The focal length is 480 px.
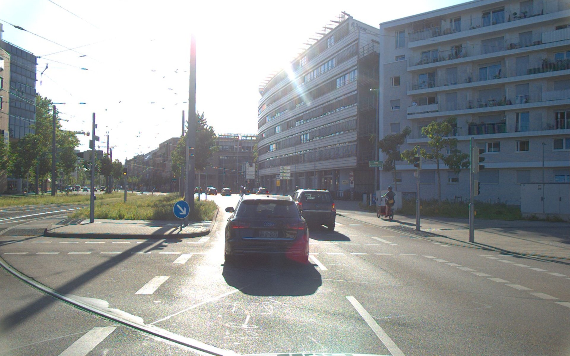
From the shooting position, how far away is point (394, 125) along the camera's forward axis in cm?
5920

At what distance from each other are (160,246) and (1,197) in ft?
215

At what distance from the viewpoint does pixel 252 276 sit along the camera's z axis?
28.9ft

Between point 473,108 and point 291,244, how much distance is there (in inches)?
1940

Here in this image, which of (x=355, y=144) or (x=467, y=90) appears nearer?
(x=467, y=90)

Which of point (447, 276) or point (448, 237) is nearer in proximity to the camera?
point (447, 276)

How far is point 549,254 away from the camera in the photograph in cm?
1396

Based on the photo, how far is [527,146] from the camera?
5149cm

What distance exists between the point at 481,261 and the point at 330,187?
63.4 meters

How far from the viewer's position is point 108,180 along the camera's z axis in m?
77.3

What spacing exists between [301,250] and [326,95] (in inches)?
2630

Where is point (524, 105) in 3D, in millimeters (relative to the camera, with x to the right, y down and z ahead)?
(24103, -6870, 49264)

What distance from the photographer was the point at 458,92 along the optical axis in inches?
2121

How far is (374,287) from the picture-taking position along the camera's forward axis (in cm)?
786

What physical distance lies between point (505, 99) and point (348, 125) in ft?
71.0

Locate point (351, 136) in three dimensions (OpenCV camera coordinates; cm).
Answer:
(857, -508, 6599)

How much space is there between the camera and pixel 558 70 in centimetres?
4703

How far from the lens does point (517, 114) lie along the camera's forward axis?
5002cm

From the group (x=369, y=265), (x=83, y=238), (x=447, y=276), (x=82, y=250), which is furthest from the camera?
(x=83, y=238)

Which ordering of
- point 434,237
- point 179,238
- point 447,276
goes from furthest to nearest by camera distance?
point 434,237 > point 179,238 > point 447,276

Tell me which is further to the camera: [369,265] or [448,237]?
[448,237]

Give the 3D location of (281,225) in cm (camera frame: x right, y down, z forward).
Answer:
(-16, 95, 957)

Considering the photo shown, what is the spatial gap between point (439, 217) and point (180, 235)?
17.6m
